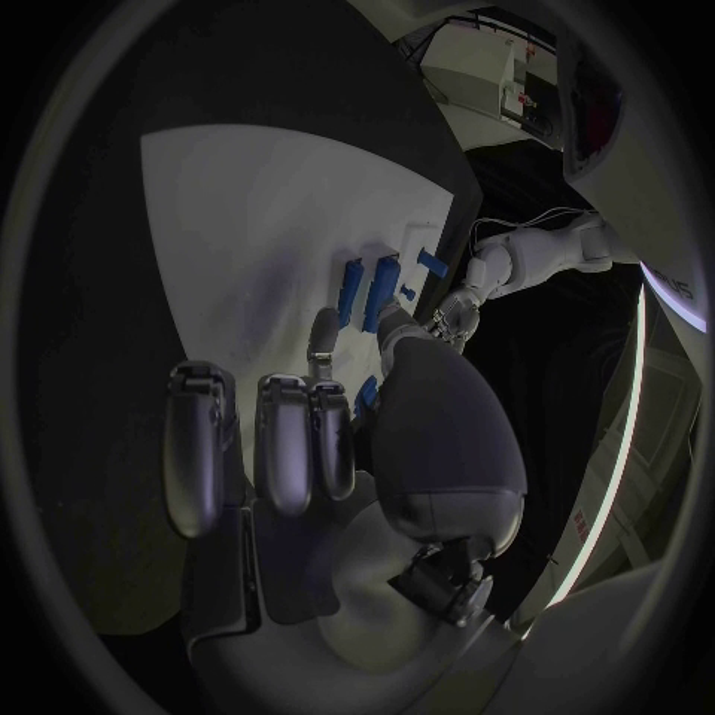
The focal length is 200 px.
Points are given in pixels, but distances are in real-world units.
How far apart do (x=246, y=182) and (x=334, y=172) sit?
2.42 inches

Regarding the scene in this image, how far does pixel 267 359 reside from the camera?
0.497ft

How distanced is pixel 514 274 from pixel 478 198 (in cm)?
27.0

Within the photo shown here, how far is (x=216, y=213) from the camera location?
73 mm

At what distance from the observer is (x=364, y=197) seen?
0.145 m

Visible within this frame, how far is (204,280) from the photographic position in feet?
0.275

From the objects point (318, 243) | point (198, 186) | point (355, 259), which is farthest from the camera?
point (355, 259)

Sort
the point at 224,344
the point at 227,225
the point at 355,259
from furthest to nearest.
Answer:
1. the point at 355,259
2. the point at 224,344
3. the point at 227,225

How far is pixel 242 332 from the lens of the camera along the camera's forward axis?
0.119m

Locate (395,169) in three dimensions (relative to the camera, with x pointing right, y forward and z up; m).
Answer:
(0.040, 0.154, 0.141)

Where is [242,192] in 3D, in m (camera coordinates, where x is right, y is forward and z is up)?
(-0.055, 0.077, 0.065)

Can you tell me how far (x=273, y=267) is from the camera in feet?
0.379

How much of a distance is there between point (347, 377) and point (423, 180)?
0.239 metres

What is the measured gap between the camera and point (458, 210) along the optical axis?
0.356 m

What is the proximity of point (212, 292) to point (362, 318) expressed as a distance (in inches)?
6.29

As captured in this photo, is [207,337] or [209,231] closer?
[209,231]

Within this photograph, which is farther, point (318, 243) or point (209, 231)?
point (318, 243)

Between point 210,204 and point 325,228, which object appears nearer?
point 210,204

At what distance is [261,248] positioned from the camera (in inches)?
4.02

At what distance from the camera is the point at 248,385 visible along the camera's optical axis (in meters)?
0.145

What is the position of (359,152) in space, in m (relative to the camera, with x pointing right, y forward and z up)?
(0.005, 0.117, 0.119)

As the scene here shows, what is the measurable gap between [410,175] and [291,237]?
0.150m
